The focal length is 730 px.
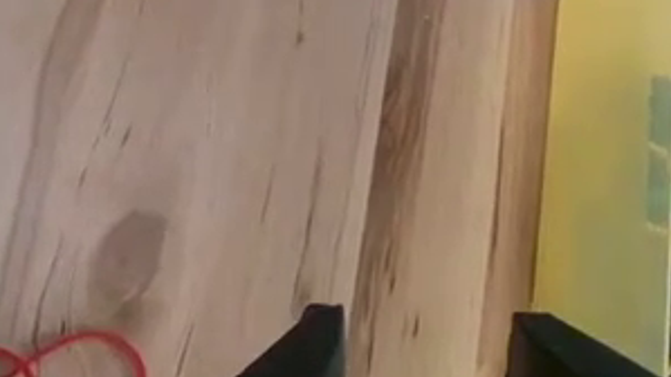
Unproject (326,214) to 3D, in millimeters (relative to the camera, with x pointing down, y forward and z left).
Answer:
(8, 218, 2)

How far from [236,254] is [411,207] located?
5.8cm

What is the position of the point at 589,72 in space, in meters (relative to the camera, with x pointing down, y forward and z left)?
(-0.038, 0.235, -0.083)

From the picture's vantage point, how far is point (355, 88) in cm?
23.1

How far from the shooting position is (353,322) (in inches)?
8.42

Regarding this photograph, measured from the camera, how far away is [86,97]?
201 mm

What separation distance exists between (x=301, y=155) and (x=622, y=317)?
10.1 centimetres

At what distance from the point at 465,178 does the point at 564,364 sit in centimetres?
16.0

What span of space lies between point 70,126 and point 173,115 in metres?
0.028

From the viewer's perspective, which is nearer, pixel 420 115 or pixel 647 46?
pixel 647 46

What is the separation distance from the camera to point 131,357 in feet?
0.625

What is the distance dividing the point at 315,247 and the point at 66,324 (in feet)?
0.231

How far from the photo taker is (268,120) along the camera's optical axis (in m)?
0.218

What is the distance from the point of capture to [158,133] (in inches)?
8.11

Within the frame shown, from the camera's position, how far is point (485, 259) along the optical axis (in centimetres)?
23.4

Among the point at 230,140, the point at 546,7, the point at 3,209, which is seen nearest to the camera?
the point at 3,209

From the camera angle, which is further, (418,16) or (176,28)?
(418,16)

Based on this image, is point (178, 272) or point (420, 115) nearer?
point (178, 272)

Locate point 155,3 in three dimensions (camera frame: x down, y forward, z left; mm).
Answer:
(-53, 214, 52)

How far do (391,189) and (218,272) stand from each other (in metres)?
0.060

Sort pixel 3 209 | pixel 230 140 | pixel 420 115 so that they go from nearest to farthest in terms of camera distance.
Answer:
pixel 3 209 < pixel 230 140 < pixel 420 115

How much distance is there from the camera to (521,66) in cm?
25.6

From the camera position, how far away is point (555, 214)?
0.773 ft
